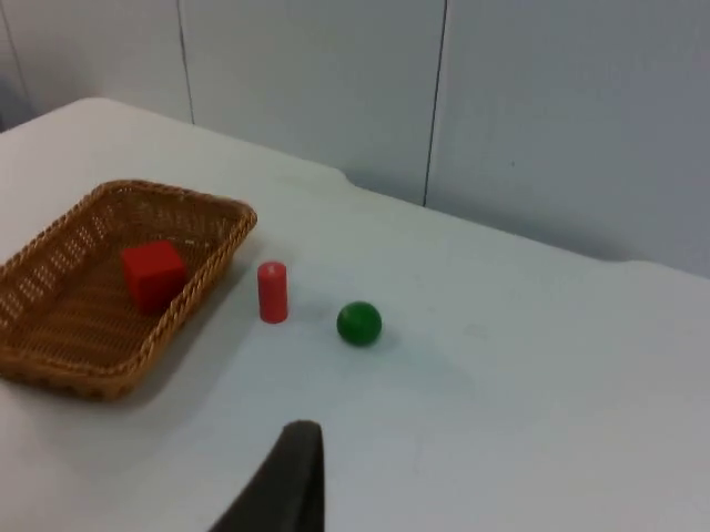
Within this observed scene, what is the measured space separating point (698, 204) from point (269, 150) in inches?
23.03

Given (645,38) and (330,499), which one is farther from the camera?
(645,38)

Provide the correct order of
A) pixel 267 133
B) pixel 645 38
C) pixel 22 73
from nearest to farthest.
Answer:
pixel 645 38 < pixel 267 133 < pixel 22 73

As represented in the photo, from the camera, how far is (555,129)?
791 millimetres

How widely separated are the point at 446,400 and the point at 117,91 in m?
0.801

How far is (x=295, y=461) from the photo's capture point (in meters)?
0.097

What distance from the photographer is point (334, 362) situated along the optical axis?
656 millimetres

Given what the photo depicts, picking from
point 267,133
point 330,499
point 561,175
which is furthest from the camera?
point 267,133

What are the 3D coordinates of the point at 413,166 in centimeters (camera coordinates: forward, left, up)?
(92.0, -8.1, 16.2)

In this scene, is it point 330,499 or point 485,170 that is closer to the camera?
point 330,499

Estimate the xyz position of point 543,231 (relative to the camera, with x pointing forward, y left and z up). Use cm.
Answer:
(87.9, -24.5, 7.1)

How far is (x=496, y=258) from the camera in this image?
2.653 feet

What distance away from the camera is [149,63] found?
3.417 feet

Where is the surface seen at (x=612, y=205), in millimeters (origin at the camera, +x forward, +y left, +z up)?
(812, -309, 95)

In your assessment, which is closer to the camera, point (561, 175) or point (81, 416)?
point (81, 416)

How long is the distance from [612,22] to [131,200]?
21.84 inches

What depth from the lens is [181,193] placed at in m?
0.775

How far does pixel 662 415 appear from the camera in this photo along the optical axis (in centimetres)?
61.5

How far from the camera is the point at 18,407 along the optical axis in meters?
0.598

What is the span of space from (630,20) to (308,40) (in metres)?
0.393

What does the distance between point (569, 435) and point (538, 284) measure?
22.1cm

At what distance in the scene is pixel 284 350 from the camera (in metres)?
0.666

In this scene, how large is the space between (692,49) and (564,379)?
1.148 feet
